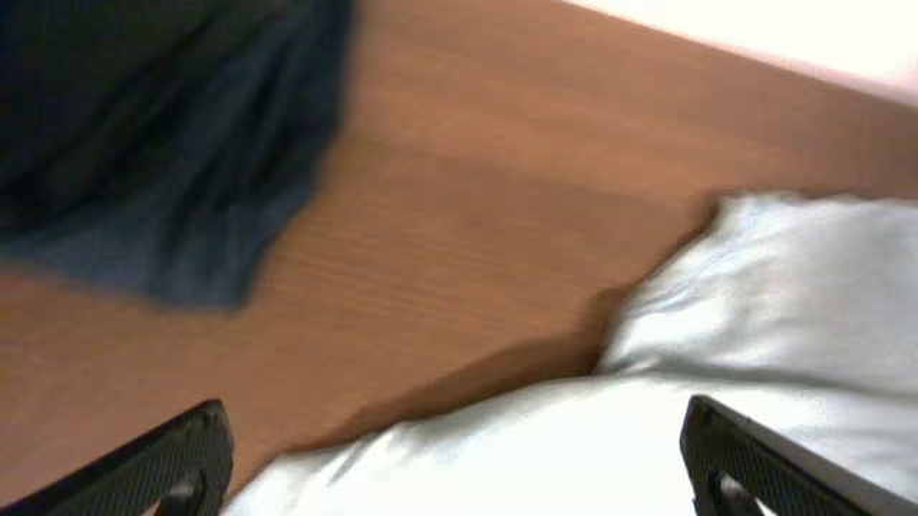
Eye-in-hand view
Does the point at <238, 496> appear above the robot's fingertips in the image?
no
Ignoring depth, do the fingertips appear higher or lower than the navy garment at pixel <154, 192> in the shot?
lower
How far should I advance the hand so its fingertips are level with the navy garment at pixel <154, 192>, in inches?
around 5.1 inches
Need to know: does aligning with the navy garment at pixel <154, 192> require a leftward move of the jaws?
yes
